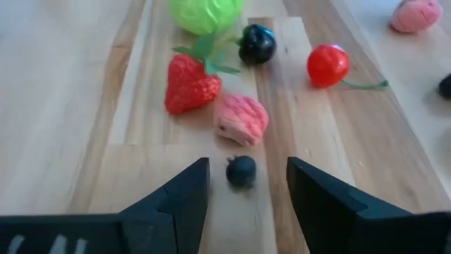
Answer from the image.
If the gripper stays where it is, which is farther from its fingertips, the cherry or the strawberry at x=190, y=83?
the cherry
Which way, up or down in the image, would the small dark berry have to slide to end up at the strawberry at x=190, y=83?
up
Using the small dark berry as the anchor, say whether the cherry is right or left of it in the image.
right
